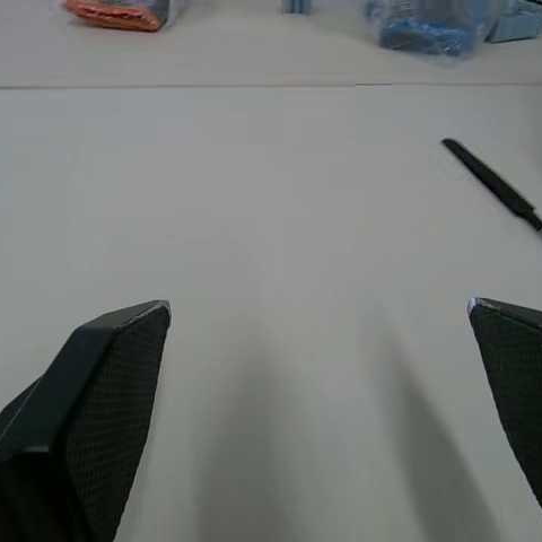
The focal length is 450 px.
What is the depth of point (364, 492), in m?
0.10
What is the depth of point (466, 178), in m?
0.21
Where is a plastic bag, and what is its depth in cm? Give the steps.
Location: (430, 27)
Opposite edges: (374, 29), (489, 29)
Apparent span = 489 - 374 = 115 px
Actual span ≈ 8.9 cm
Distance = focal length · actual span / apparent span = 450 · 8.9 / 115 = 34.8 cm
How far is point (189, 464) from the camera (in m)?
0.11
